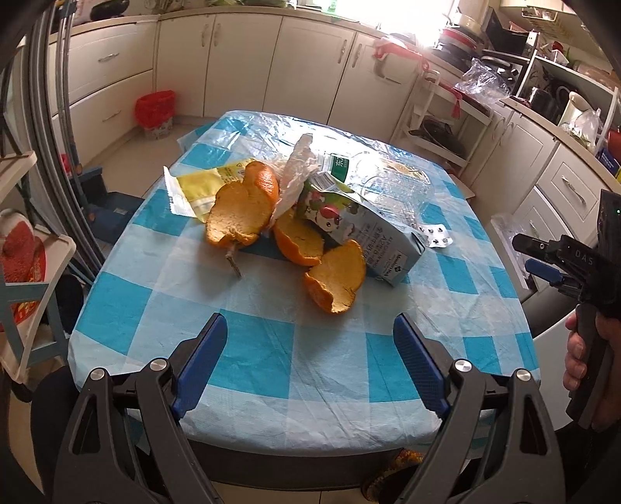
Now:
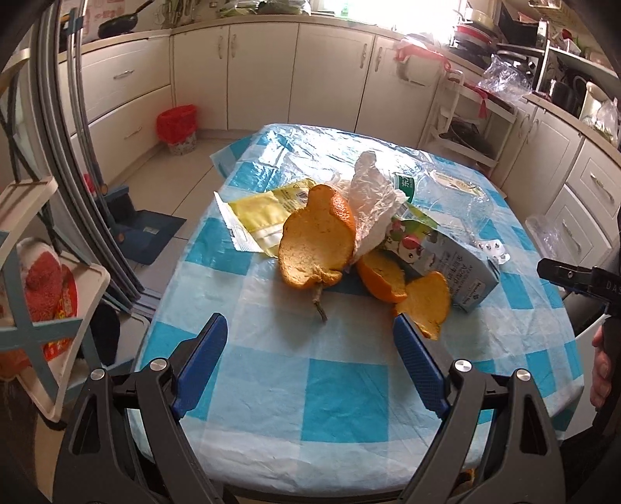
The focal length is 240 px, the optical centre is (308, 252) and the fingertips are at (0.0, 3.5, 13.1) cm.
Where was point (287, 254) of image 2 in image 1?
[215, 219]
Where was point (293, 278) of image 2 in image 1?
[214, 238]
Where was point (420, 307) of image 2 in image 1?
[338, 275]
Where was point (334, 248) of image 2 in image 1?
[256, 215]
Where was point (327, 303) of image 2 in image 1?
[245, 263]
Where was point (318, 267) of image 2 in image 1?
[236, 228]
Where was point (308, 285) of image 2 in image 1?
[223, 242]
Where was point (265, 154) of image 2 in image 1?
[219, 137]
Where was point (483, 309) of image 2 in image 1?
[412, 286]
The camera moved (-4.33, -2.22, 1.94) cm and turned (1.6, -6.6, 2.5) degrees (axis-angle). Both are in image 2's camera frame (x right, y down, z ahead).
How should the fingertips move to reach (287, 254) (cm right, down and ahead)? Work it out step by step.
In image 1: (215, 219)
Lens distortion: too large to triangulate
Depth ≈ 18.8 cm
Right of the camera = (x − centre x) × depth / focal length = (287 − 308) × 18.8 / 240 = -1.6 cm
Down from the camera = (y − centre y) × depth / focal length = (254 − 252) × 18.8 / 240 = 0.2 cm
Offset = (right, down, depth) − fingertips = (-1.6, 0.2, 18.8) − (0.0, 3.5, 13.1) = (-1.6, -3.3, 5.7) cm
If I closed now, would that point be between the fingertips? no
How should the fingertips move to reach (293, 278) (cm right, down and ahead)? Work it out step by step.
In image 1: (214, 238)
Lens distortion: too large to triangulate
Depth ≈ 16.6 cm
Right of the camera = (x − centre x) × depth / focal length = (293 − 308) × 16.6 / 240 = -1.0 cm
Down from the camera = (y − centre y) × depth / focal length = (278 − 252) × 16.6 / 240 = 1.8 cm
Offset = (right, down, depth) − fingertips = (-1.0, 1.8, 16.6) − (0.0, 3.5, 13.1) = (-1.0, -1.7, 3.5) cm
If I closed now, would that point be between the fingertips? no
